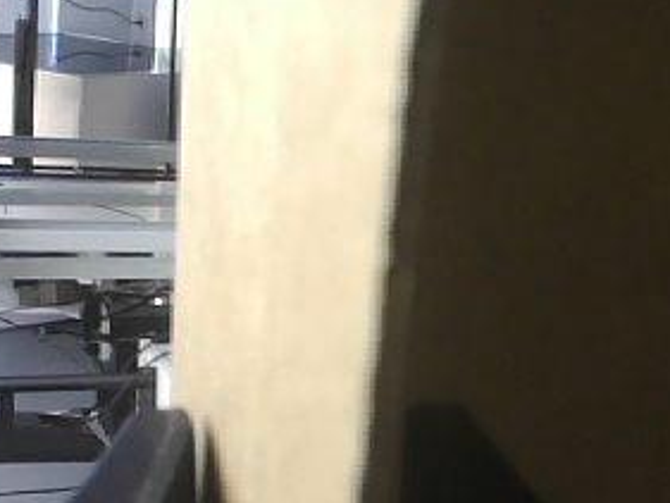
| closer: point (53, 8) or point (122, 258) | Point (122, 258). |
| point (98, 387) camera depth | 9.1 feet. |
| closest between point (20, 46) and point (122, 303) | Point (122, 303). |
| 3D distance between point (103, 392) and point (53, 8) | 5.9 feet. |
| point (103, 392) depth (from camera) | 9.2 feet. |
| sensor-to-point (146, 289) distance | 10.1 feet. |
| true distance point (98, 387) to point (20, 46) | 4.6 feet. |
